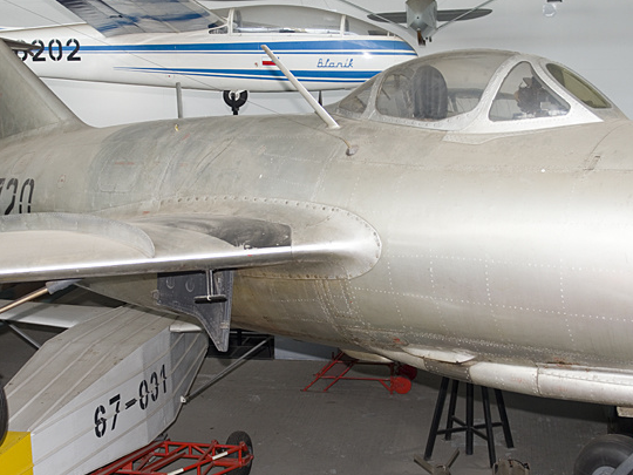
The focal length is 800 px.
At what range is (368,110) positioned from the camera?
5316 millimetres

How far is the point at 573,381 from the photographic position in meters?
4.27

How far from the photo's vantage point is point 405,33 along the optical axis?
18.8m

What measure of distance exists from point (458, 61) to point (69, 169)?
334 centimetres

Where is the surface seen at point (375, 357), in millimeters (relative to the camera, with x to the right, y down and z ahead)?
(401, 816, 5408)

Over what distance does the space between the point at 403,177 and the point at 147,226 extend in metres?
1.59

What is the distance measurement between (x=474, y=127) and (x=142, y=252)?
81.3 inches

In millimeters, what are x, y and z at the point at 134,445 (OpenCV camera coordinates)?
(-1525, 1741, 6615)

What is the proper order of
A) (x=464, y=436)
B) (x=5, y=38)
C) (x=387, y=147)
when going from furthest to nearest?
(x=5, y=38), (x=464, y=436), (x=387, y=147)

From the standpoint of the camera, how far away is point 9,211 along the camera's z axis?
23.0 ft

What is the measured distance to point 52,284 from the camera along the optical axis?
489cm

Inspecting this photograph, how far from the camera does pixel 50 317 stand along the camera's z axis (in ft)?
26.0

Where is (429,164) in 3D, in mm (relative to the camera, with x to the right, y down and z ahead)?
(649, -412, 4628)

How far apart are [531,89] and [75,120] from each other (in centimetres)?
484

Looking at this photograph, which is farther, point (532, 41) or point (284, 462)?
point (532, 41)

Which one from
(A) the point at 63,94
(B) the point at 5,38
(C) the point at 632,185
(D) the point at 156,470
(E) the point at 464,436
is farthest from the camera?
(A) the point at 63,94

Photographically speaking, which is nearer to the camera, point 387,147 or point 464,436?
point 387,147

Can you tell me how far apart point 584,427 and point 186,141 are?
5.24 m

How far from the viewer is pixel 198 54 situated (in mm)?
14083

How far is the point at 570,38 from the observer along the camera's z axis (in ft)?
58.6

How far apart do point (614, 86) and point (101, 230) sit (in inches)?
613

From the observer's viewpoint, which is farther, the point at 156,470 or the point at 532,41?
the point at 532,41

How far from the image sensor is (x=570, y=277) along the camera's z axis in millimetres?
3899
